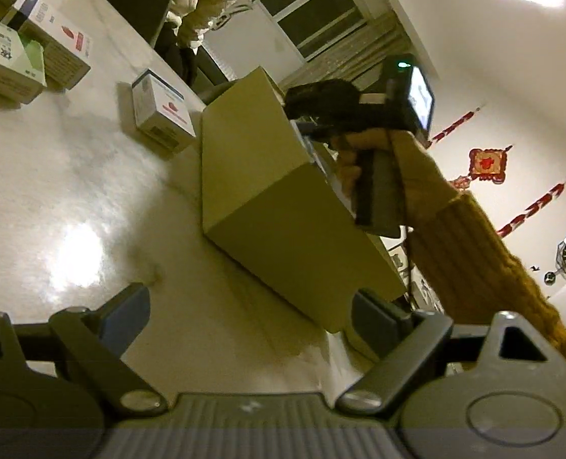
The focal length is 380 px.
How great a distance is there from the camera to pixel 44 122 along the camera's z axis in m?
0.208

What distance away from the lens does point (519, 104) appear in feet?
9.630

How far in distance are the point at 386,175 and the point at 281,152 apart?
0.328 feet

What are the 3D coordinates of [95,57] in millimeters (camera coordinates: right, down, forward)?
(-189, -175, 322)

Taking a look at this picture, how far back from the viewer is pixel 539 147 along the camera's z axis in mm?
2549

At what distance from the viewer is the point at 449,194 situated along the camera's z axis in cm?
32.7

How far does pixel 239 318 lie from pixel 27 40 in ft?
0.887

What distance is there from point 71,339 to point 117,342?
2.6 cm

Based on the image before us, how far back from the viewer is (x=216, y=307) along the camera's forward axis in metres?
0.287

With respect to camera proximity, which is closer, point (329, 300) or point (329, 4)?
point (329, 300)

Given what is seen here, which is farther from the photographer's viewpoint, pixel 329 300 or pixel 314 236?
pixel 329 300

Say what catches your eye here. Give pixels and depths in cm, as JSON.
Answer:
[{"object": "small box", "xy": [164, 111], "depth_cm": 32.8}, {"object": "cardboard box", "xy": [274, 194], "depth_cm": 30.9}]

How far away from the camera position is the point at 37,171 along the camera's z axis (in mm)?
184

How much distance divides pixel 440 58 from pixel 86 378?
4.545 meters

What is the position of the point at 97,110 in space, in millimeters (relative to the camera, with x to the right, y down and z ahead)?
(-155, -99, 278)

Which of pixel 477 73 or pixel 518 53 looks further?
pixel 477 73

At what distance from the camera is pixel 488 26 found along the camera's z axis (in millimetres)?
2681

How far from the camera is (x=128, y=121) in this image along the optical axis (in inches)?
12.50
